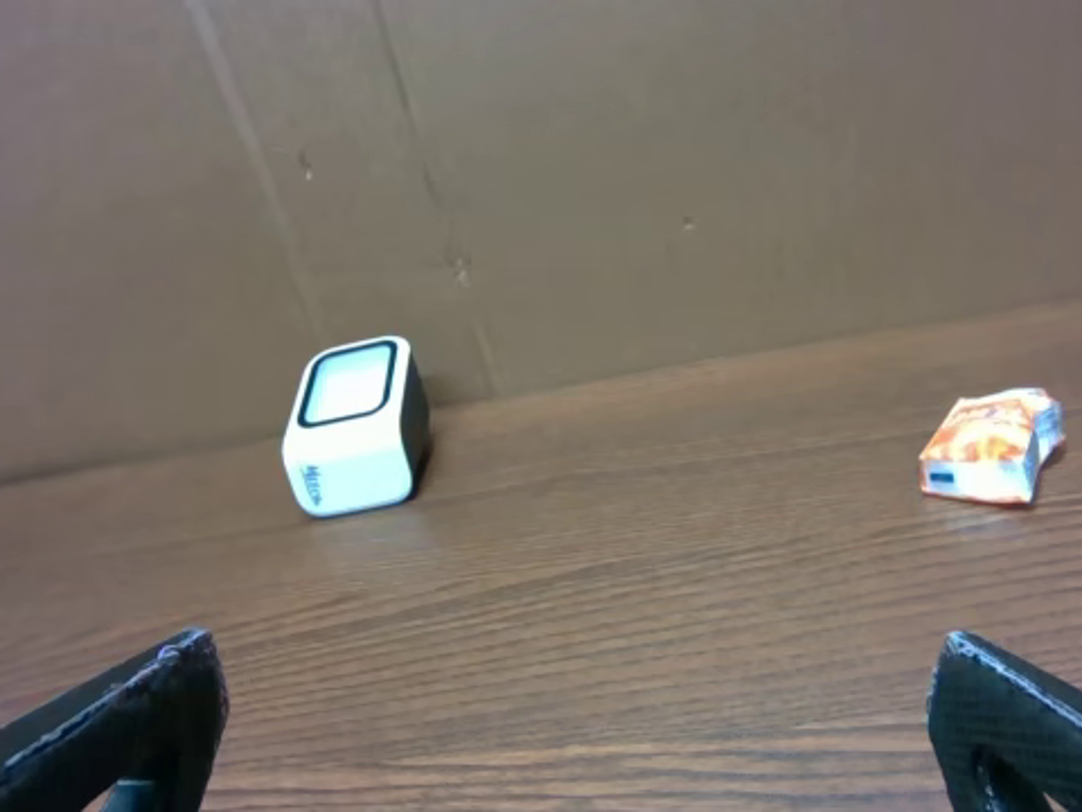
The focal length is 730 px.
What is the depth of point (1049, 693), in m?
0.07
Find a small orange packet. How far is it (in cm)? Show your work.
Location: (997, 438)
Edges: (925, 446), (1056, 446)
Apparent span = 1056 − 925 = 131 px
Real span ≈ 6.9 cm
Depth = focal length × real span / apparent span = 730 × 6.9 / 131 = 38.5 cm
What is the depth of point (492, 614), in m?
0.40
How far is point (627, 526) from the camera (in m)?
0.44
